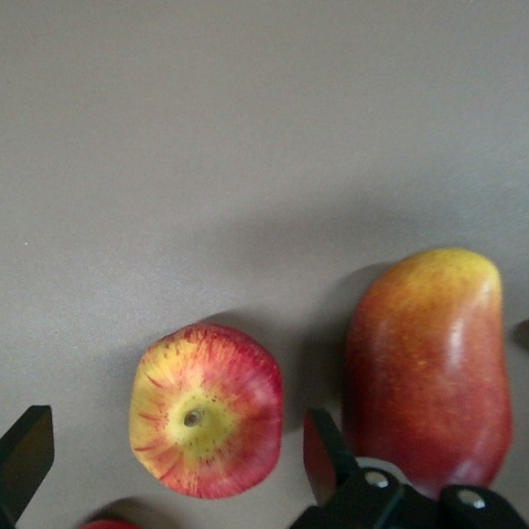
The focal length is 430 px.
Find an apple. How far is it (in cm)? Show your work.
Location: (205, 423)
Opposite edges: (202, 497), (209, 324)
Apparent span = √((209 - 202)² + (497 - 324)²) = 173 px
Actual span ≈ 6.8 cm
Depth = focal length × actual span / apparent span = 430 × 6.8 / 173 = 16.9 cm
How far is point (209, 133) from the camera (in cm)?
22.8
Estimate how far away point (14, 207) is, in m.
0.241
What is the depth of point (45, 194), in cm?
23.9
